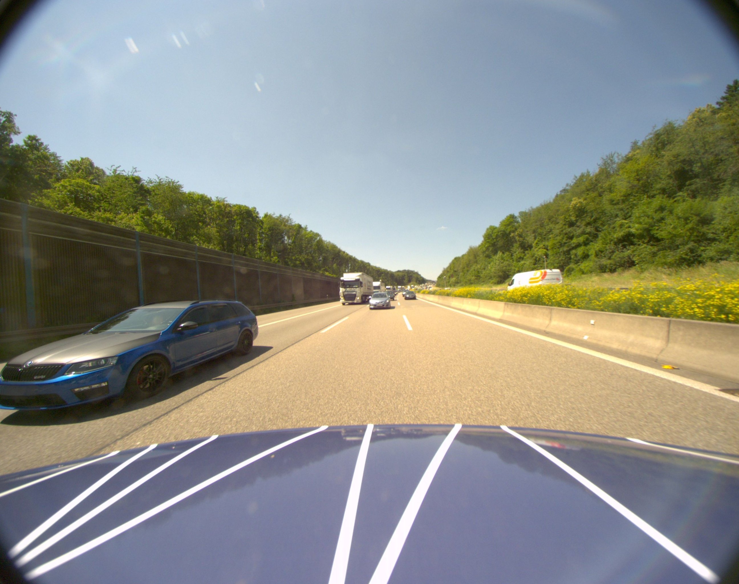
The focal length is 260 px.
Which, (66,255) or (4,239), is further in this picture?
(66,255)

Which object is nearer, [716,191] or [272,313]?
[272,313]

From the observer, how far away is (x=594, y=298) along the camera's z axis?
7857mm

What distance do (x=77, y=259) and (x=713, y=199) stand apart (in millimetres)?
61124

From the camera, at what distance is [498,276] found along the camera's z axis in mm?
79473

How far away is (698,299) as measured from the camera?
5133 millimetres

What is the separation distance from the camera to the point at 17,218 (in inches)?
351

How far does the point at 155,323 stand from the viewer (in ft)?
18.9

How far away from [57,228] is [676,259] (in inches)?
1875

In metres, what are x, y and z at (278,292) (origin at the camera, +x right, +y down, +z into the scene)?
(-10.17, -0.22, 28.52)

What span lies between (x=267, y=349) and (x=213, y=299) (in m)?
13.1

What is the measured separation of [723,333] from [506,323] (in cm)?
667

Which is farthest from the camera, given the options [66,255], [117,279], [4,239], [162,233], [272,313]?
[162,233]

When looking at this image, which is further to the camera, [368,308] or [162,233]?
[162,233]

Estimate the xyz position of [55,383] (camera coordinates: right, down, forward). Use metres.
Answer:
(-4.03, 1.13, 3.31)

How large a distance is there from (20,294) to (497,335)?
16.2 meters

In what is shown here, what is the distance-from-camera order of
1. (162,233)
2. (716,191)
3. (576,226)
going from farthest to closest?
(576,226) → (716,191) → (162,233)

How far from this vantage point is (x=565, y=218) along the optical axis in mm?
52353

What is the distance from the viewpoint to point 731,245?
78.0 ft

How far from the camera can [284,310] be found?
25380mm

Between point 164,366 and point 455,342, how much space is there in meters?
7.08

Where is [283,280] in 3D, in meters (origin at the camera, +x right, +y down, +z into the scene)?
(-10.08, -1.64, 30.06)

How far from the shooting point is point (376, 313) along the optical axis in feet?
61.5
